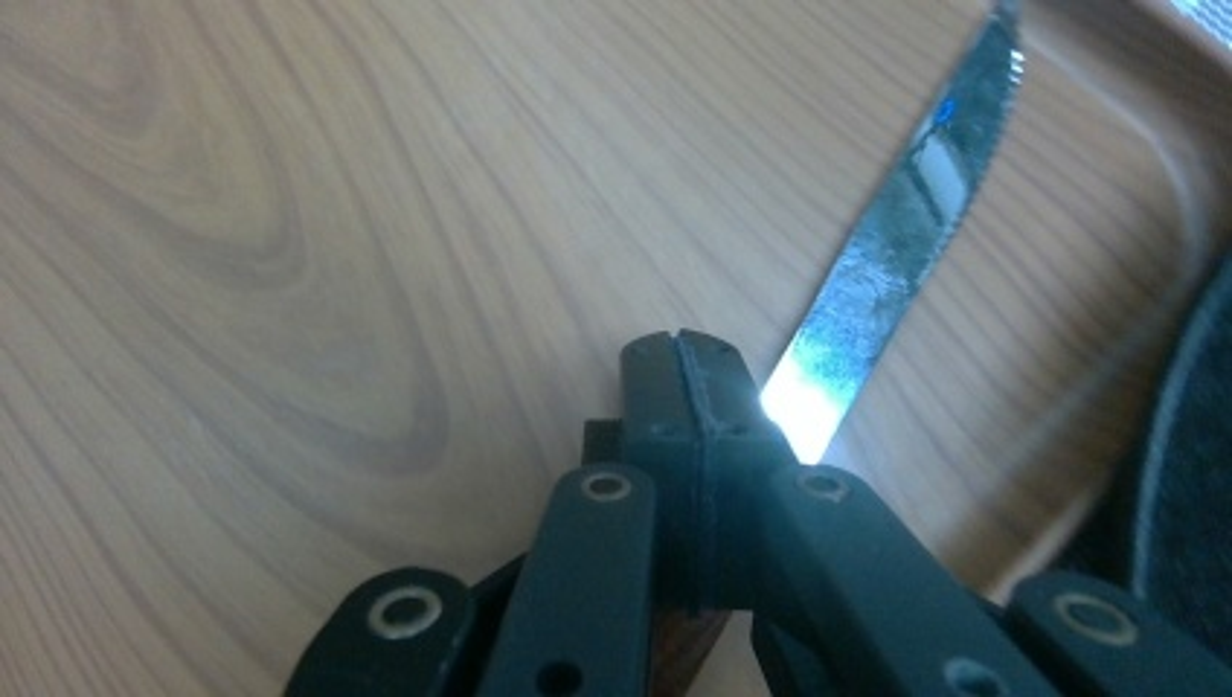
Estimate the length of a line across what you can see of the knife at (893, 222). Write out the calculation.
Real size: about 1.6 cm
Edge pixels: (866, 206), (943, 252)
Size in pixels = sqrt((943 - 866)^2 + (252 - 206)^2) = 90 px
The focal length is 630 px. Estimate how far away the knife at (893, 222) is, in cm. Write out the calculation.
Depth = focal length * real size / size in pixels = 630 * 1.6 / 90 = 11.2 cm
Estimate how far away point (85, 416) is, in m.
0.119
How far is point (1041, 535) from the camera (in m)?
0.107
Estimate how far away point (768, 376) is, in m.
0.113
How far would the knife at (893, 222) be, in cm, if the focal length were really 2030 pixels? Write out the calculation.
Depth = focal length * real size / size in pixels = 2030 * 1.6 / 90 = 36.1 cm
